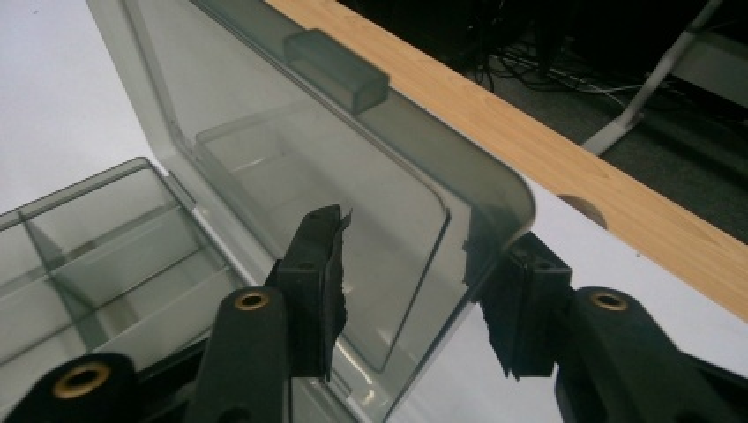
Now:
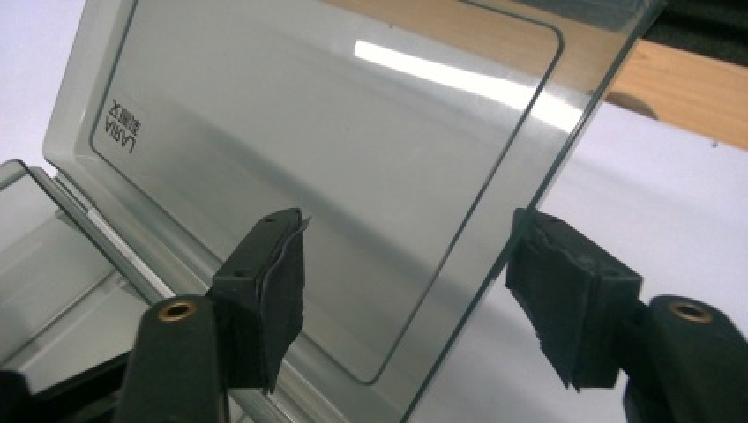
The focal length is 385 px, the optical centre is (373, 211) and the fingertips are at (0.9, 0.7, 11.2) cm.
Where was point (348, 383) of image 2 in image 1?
[366, 370]
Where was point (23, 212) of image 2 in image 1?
[138, 197]
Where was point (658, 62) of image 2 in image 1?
[615, 183]
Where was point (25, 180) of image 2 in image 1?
[144, 172]
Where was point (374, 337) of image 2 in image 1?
[383, 327]
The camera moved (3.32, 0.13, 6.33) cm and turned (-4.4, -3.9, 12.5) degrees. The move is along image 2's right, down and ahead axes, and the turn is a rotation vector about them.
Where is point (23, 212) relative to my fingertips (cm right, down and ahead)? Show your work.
Same point in image 1: (138, 197)
Lens distortion: small
Corrected for the turn = (138, 197) rotated by (4.4, 3.9, -12.5) degrees = (172, 215)
Disparity in x = 172 - 23 = 149 px
Pixels from centre = 172 - 373 = -201 px
Depth = (focal length * move right - pixels from centre * move ahead) / disparity = (385 * 3.32 - (-201) * 6.33) / 149 = (1278.2 - (-1272.33)) / 149 = 2550.53 / 149 = 17.1 cm
Right of the camera ~ -15.7 cm
Down from the camera ~ 0.0 cm
Offset = (right, down, depth) - fingertips = (-15.7, 0.0, 17.1) - (0.9, 0.7, 11.2) = (-16.6, -0.7, 5.9) cm
Would closing now pinch that exact spot? no
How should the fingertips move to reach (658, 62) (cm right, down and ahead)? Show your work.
Same point in image 1: (615, 183)
Lens distortion: small
Corrected for the turn = (615, 183) rotated by (4.4, 3.9, -12.5) degrees = (641, 93)
Disparity in y = 93 - 62 = 31 px
Pixels from centre = 93 - 211 = -118 px
Depth = (focal length * move down - pixels from centre * move ahead) / disparity = (385 * 0.13 - (-118) * 6.33) / 31 = (50.05 - (-746.94)) / 31 = 796.99 / 31 = 25.7 cm
Right of the camera ~ 19.3 cm
Down from the camera ~ -10.1 cm
Offset = (right, down, depth) - fingertips = (19.3, -10.1, 25.7) - (0.9, 0.7, 11.2) = (18.4, -10.8, 14.5) cm
Would closing now pinch that exact spot? no
